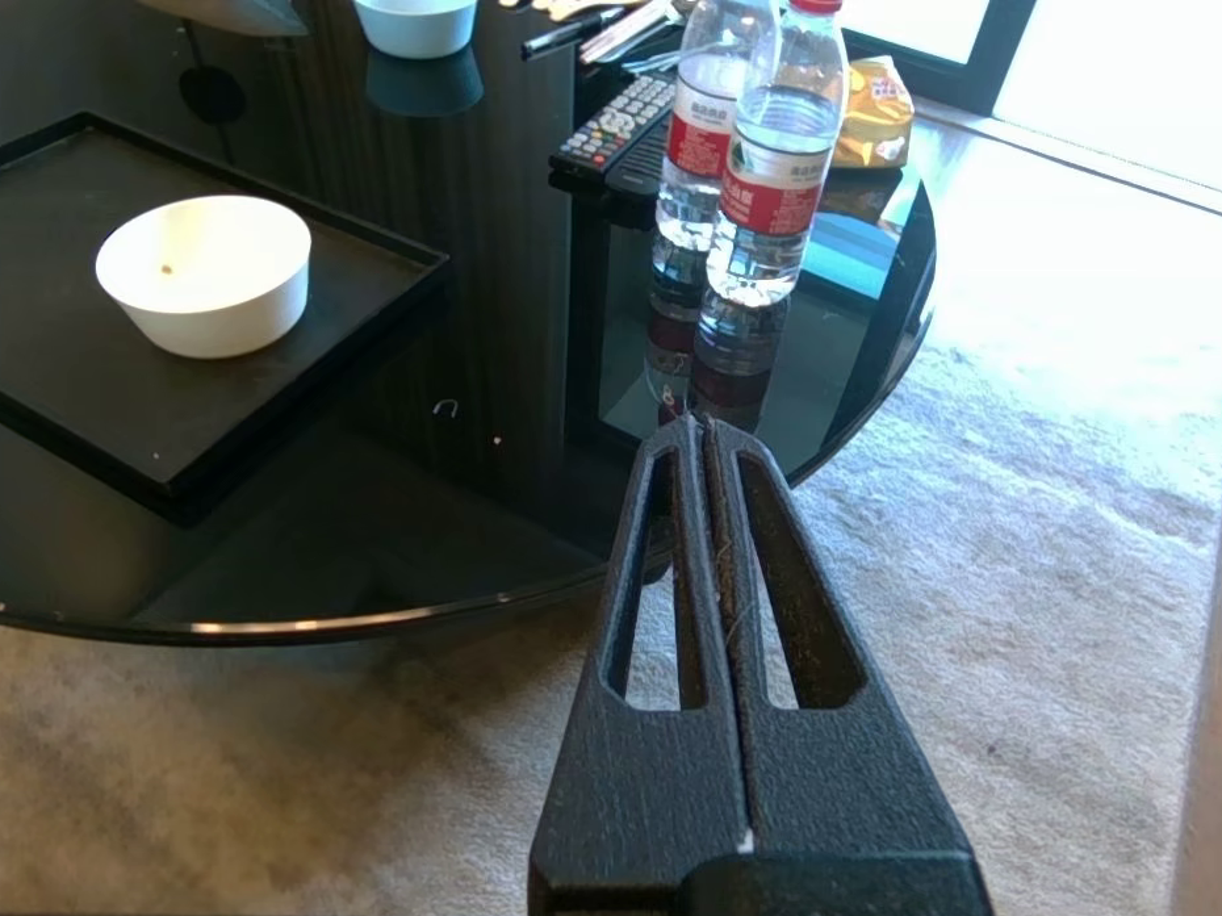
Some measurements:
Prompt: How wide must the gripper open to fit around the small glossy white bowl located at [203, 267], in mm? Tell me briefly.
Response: Looks like 120 mm.

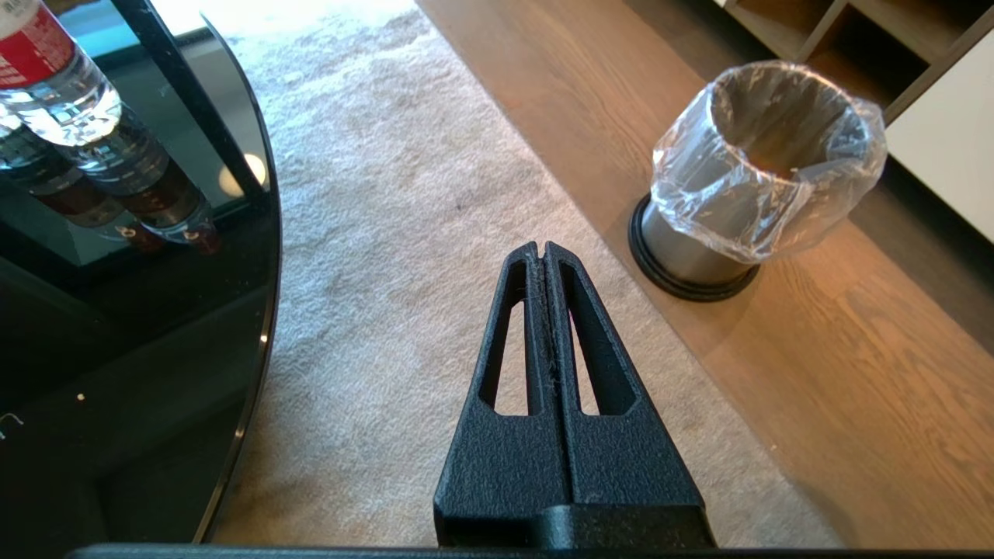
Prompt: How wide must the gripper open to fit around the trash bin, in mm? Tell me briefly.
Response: Looks like 225 mm.

